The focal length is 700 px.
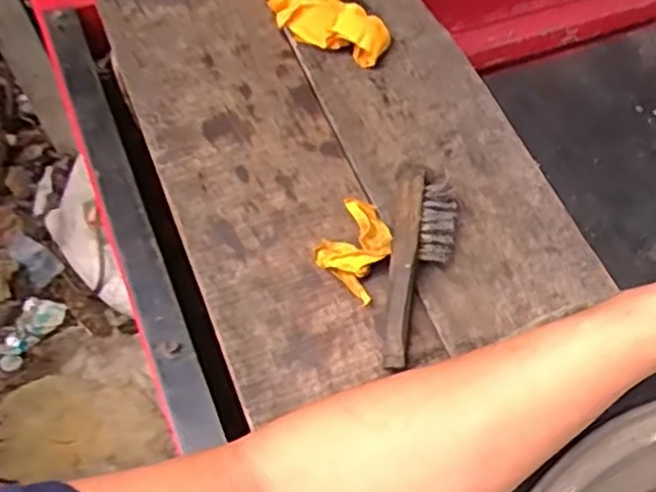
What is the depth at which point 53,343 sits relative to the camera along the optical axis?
1.588 meters

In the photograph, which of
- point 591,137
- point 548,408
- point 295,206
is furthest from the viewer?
point 591,137

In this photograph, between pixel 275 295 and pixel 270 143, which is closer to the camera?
pixel 275 295

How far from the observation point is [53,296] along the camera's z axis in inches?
63.77

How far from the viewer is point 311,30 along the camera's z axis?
79.1 cm

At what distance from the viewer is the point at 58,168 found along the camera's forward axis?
1677mm

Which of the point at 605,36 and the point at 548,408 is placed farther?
the point at 605,36

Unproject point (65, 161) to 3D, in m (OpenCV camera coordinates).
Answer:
(-0.522, -0.166, 1.665)

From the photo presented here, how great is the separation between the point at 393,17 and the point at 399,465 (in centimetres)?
60.9

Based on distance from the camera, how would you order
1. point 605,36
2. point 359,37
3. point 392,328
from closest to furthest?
1. point 392,328
2. point 359,37
3. point 605,36

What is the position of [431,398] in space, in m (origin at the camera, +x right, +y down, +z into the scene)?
(0.049, 0.073, 0.329)

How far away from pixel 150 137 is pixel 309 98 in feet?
0.511

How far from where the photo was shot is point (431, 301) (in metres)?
0.612

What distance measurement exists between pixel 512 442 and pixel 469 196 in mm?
378

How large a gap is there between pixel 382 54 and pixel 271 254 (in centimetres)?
26.8

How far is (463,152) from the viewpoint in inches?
27.69

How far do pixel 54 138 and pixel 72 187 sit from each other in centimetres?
12.5

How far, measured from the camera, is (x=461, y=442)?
0.319 m

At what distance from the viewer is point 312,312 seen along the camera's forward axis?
61.2cm

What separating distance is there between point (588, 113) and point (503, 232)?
618mm

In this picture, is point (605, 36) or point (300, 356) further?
point (605, 36)

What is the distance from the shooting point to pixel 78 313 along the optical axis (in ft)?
5.190

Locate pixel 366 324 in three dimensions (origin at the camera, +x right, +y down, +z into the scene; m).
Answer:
(0.035, 0.067, 0.603)
